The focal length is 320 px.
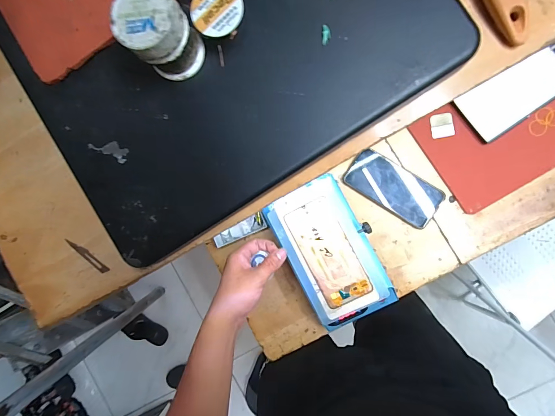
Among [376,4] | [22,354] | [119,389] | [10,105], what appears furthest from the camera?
[119,389]

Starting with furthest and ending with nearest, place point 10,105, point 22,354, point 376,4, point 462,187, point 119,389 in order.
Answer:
point 119,389
point 22,354
point 462,187
point 10,105
point 376,4

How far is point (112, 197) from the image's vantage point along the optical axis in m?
0.208

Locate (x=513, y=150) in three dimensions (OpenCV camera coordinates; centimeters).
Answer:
(39.9, -9.8, 55.6)

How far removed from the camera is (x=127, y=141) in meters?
0.206

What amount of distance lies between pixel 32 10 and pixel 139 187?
13.4 cm

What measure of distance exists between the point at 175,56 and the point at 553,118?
2.080 feet

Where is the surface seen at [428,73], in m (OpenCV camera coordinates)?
(0.087, -0.078, 0.187)

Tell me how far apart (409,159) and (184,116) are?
1.595ft

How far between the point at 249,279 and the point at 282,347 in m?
0.249

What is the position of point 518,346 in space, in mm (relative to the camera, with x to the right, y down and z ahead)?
(884, 512, 1226)

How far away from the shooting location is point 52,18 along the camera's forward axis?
7.80 inches

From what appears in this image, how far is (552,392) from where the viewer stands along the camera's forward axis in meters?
1.215

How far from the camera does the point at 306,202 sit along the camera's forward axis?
18.72 inches

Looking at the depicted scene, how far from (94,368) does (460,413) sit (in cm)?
154.7

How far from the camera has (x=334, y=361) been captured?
0.551 meters

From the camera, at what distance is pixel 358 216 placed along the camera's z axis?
60.3 centimetres

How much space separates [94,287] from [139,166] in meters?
0.102

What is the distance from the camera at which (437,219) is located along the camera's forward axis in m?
0.582

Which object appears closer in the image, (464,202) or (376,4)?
(376,4)

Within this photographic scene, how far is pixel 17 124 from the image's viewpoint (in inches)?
9.35

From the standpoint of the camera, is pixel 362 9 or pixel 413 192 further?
pixel 413 192

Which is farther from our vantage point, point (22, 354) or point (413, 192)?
point (22, 354)
